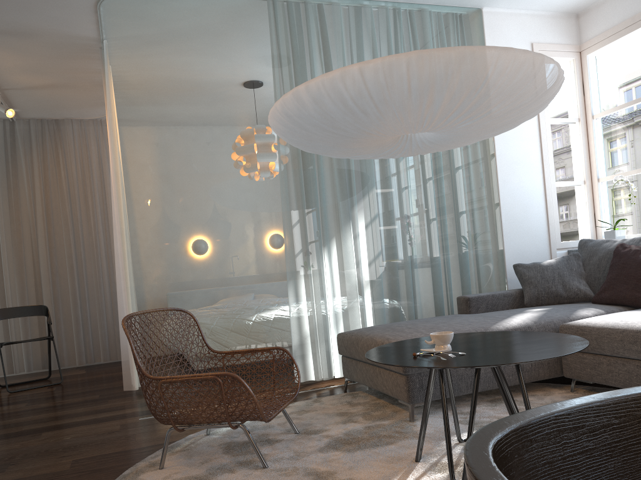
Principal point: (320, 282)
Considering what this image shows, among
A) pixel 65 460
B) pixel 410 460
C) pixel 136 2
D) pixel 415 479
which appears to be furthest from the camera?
pixel 136 2

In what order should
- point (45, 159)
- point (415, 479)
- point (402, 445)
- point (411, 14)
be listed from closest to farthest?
point (415, 479)
point (402, 445)
point (411, 14)
point (45, 159)

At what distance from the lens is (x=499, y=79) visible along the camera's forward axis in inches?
89.2

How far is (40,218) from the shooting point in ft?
19.6

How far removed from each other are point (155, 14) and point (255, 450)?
2.85 meters

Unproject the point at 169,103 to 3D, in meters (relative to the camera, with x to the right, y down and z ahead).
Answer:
(-0.98, -1.16, 3.60)

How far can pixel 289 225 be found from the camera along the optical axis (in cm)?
385

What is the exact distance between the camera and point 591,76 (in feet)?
69.4

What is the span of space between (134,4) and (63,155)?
3.05 m

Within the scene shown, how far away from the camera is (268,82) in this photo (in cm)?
382

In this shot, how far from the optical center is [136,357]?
2.40m

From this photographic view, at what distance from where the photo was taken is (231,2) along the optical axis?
374 cm

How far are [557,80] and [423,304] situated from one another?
203 cm

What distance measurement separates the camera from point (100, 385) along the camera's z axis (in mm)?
4981

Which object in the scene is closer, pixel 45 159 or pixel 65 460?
pixel 65 460

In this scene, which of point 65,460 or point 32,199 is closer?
point 65,460

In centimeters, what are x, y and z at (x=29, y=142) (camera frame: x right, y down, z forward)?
(-315, -151, 600)

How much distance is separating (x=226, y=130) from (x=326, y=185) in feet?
2.58

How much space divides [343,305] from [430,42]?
7.00ft

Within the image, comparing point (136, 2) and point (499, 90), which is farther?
point (136, 2)

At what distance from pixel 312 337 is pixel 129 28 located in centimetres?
235

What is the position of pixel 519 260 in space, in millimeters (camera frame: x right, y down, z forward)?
(1604, -167, 4468)

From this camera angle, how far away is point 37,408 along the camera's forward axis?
4201 millimetres
